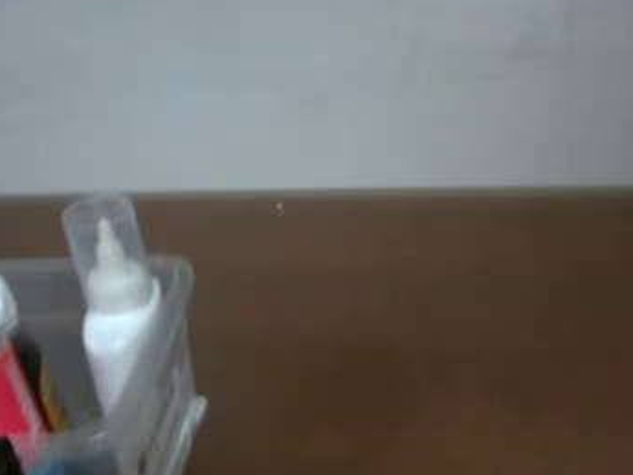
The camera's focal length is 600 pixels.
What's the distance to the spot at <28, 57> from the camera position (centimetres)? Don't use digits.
sixty-one centimetres
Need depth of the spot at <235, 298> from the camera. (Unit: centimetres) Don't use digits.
forty-six centimetres
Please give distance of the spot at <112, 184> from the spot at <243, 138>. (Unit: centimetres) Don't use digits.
sixteen centimetres
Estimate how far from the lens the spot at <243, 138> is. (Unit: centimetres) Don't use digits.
sixty-two centimetres
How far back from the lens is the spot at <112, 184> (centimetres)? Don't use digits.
sixty-seven centimetres
